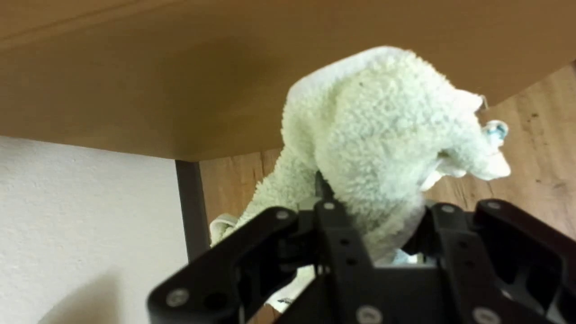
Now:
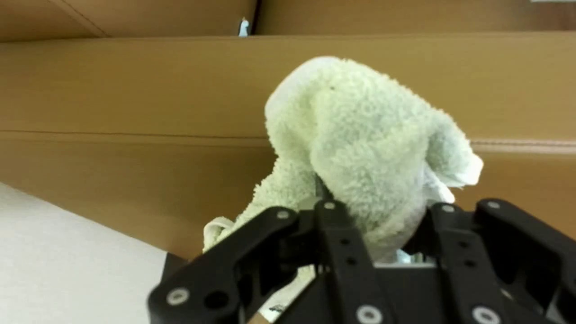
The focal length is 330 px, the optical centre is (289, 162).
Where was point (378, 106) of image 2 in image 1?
moved
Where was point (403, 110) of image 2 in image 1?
moved
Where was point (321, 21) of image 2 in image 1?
out of view
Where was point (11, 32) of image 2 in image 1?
out of view
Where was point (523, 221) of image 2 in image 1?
on the gripper
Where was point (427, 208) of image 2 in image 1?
on the gripper
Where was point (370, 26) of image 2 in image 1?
out of view
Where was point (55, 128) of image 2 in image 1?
out of view
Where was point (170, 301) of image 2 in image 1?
on the gripper
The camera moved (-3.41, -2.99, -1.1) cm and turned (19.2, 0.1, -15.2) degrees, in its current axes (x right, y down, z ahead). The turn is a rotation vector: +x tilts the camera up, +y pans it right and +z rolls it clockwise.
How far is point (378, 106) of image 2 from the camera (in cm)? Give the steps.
Same point in image 1: it moved, so can't triangulate
Estimated depth ≈ 12.8 cm
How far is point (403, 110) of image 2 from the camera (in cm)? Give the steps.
Same point in image 1: it moved, so can't triangulate
Estimated depth ≈ 12.9 cm
